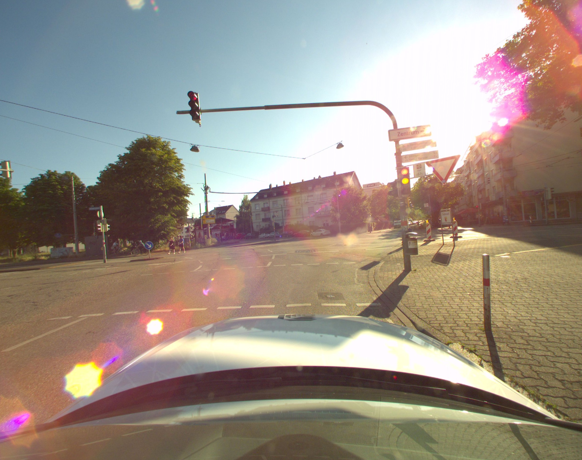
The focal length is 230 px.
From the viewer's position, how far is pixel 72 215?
3602 cm

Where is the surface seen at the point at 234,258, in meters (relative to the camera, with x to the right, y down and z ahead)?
(-3.14, 1.57, 12.77)

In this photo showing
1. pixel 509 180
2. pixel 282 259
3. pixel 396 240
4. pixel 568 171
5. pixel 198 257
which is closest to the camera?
pixel 282 259

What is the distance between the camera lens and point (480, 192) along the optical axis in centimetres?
4648

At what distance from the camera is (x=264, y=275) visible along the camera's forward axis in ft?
24.4

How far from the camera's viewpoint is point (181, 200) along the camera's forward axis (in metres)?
32.8

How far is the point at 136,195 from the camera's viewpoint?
28735 mm

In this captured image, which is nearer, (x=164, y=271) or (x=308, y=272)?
(x=308, y=272)

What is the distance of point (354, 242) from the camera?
17.9 m

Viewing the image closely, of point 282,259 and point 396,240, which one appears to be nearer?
point 282,259

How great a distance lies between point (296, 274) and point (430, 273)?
3930mm

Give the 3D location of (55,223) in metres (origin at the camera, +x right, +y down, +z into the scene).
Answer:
(-36.80, -1.04, 36.21)

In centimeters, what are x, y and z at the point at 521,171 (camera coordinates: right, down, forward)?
(3164, -796, 3098)

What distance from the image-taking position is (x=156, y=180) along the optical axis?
28736 millimetres

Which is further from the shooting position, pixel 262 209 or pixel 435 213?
pixel 262 209

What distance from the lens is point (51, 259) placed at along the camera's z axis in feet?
95.8

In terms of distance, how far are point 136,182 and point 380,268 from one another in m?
32.1

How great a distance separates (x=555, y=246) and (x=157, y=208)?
3678 centimetres

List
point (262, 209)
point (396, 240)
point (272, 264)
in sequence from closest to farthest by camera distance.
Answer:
point (272, 264)
point (396, 240)
point (262, 209)

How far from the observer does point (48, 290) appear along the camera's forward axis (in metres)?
8.34

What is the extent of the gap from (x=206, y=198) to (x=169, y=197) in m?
4.83

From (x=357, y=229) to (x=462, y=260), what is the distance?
3645 cm

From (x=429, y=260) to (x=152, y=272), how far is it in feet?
36.5
